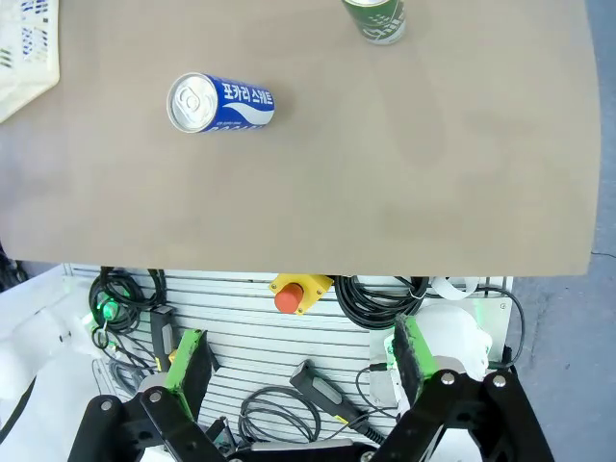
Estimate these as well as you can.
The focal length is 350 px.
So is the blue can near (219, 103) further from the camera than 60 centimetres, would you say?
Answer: No
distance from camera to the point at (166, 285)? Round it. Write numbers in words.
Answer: Sixty-nine centimetres
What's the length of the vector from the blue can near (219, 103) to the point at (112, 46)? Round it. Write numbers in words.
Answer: Thirty-three centimetres
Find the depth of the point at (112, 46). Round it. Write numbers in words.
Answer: Forty-one centimetres
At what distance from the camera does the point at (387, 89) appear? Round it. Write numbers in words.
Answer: Thirty-four centimetres
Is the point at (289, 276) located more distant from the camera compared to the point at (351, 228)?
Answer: Yes
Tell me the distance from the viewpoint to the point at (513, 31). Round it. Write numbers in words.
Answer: Twenty-eight centimetres
